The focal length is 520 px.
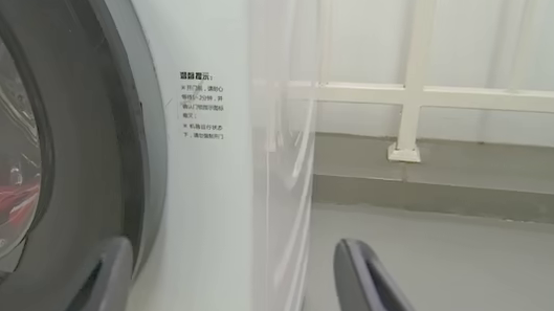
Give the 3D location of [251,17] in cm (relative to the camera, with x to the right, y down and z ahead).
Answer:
(-1.6, -8.3, 30.9)

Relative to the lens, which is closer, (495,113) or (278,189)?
(278,189)

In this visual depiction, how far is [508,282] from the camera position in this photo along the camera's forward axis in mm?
943

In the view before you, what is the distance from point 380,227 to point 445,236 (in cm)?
12.6

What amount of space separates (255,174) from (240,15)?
108 mm

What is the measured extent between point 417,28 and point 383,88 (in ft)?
0.45

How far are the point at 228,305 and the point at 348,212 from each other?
76.3 cm

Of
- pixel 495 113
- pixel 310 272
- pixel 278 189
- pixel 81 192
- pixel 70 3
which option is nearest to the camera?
pixel 70 3

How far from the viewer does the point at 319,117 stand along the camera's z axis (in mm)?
1261

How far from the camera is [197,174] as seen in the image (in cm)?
35.4

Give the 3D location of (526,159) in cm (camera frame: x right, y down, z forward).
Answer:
(54.6, 1.0, 120.1)

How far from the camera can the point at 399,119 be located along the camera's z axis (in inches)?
48.37

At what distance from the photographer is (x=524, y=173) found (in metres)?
1.15

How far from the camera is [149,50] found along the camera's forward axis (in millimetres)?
323

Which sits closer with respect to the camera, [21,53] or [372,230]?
[21,53]

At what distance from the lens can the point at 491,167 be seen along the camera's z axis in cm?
117.5

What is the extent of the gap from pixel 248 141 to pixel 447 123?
100.8cm

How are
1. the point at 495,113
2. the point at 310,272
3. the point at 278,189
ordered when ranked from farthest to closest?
the point at 495,113 > the point at 310,272 > the point at 278,189

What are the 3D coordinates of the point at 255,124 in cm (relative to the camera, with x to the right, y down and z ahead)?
(-1.6, -2.1, 34.0)

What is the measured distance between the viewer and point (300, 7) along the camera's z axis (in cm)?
48.1

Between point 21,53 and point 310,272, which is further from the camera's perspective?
point 310,272

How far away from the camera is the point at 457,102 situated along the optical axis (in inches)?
44.41

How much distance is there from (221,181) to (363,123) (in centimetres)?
92.8
